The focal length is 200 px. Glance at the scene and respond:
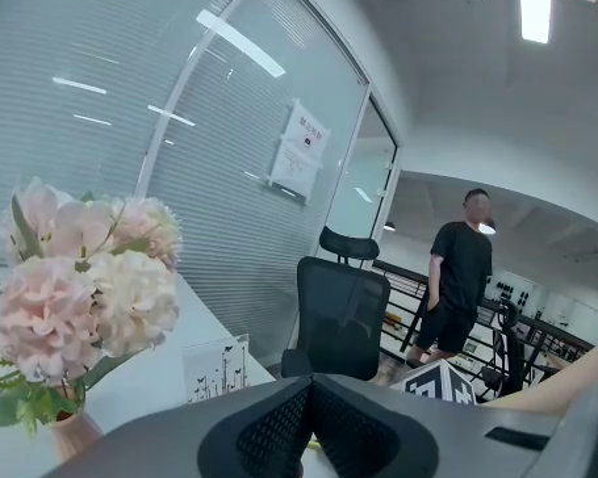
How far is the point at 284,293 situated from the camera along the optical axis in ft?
4.213

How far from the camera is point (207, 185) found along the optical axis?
82.0 centimetres

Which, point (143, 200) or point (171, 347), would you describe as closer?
point (143, 200)

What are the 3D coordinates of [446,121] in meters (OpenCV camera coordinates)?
(1.716, -1.504, 1.928)

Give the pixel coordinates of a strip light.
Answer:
(535, 11)

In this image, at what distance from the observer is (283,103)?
967 millimetres

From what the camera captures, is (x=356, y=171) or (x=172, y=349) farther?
(x=356, y=171)

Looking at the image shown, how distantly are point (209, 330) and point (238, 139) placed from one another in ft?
2.614

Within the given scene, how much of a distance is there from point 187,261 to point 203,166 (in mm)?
412

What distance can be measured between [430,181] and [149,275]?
105.62 inches

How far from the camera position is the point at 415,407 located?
0.151 feet

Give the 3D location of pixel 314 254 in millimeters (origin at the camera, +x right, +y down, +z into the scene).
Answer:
(113, 107, 1417)

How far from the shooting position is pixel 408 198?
3.484 meters

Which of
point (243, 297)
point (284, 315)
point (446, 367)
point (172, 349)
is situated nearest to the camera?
point (446, 367)

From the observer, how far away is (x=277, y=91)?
0.927m

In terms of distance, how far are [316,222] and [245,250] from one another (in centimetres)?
54.3

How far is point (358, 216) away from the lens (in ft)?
6.058

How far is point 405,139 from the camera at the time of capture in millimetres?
2065
